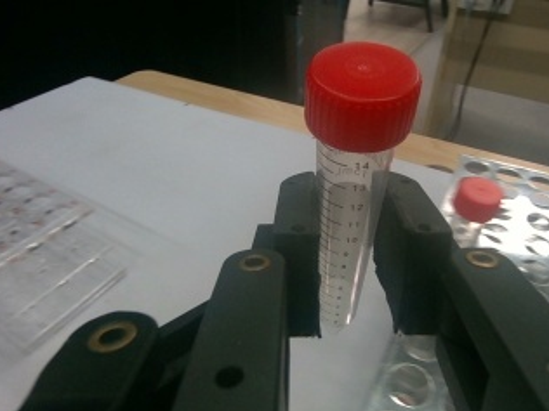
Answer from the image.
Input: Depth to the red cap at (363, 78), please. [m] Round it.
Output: Roughly 0.06 m.
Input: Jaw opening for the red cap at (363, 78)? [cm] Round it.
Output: Roughly 2 cm.
